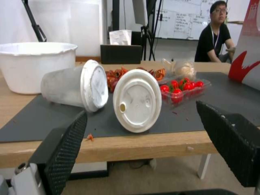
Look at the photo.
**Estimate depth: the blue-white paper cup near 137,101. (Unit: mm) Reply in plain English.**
From where the picture was taken, the blue-white paper cup near 137,101 is about 233 mm away.

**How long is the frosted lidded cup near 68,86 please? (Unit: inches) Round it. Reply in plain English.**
Based on the photo, the length of the frosted lidded cup near 68,86 is estimated at 6 in.

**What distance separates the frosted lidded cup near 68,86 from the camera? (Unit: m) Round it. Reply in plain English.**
Relative to the camera, the frosted lidded cup near 68,86 sits at a depth of 0.28 m.

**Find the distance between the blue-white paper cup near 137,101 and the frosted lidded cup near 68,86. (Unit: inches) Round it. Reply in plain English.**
The straight-line distance between the blue-white paper cup near 137,101 and the frosted lidded cup near 68,86 is 6 in.

